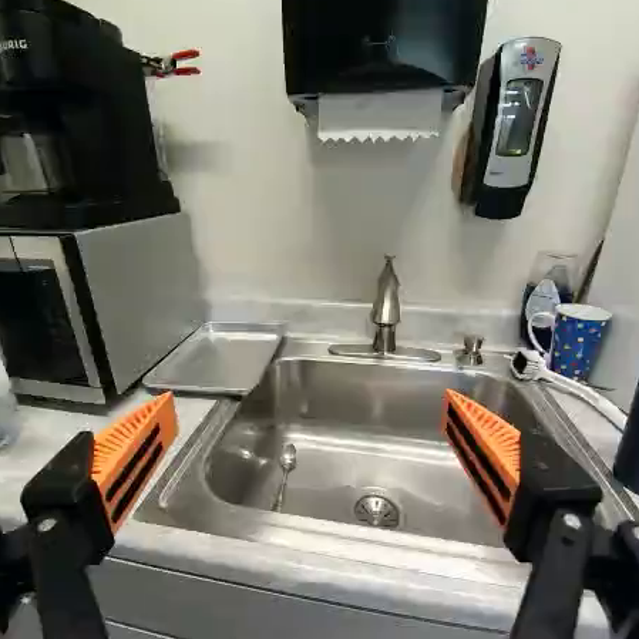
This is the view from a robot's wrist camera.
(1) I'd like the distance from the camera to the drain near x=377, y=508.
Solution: approx. 67.7 cm
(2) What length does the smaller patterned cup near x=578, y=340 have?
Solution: approx. 14.8 cm
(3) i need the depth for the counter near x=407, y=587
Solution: approx. 35.1 cm
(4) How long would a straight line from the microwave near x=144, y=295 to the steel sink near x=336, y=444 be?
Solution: approx. 53.6 cm
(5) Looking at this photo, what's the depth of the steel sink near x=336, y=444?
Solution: approx. 80.2 cm
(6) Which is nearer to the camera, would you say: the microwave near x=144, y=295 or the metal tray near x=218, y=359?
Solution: the microwave
